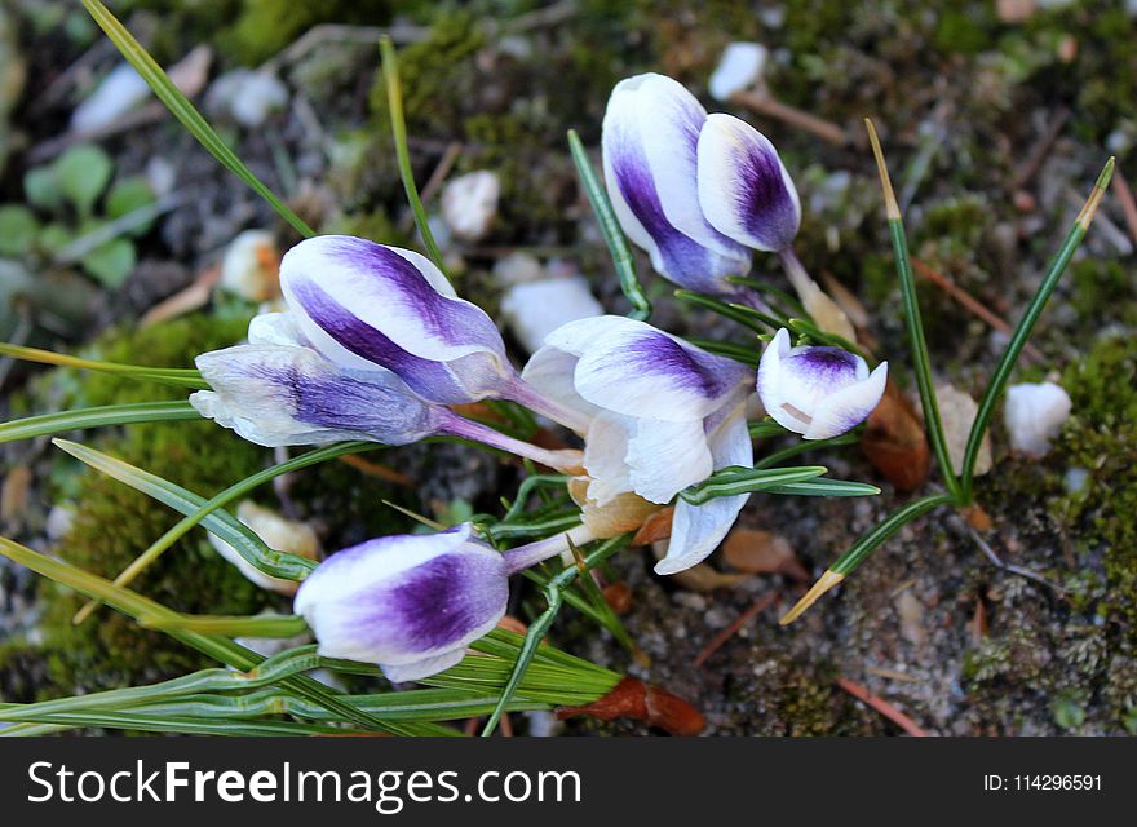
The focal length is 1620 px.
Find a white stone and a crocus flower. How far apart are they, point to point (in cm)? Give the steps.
White stone: at (271, 539), depth ≈ 29.1 cm
Crocus flower: at (330, 398), depth ≈ 22.8 cm
Difference in the image plane ≈ 3.2 cm
Depth difference = 29.1 - 22.8 = 6.3 cm
Straight-line distance = √(difference in the image plane² + depth difference²) = √(3.2² + 6.3²) = 7.1 cm
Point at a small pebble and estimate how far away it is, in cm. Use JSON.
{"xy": [1035, 416], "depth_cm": 28.3}
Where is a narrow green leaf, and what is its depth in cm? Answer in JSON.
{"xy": [1029, 326], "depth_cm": 24.9}
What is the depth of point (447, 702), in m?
0.244
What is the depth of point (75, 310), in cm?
35.7
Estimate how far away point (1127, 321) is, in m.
0.305
